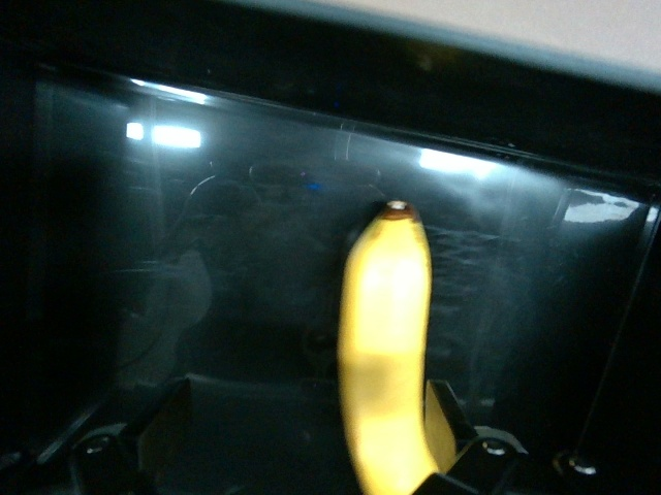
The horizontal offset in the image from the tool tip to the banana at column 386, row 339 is 32 mm right.
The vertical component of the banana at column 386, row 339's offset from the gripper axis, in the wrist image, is 26 mm up.
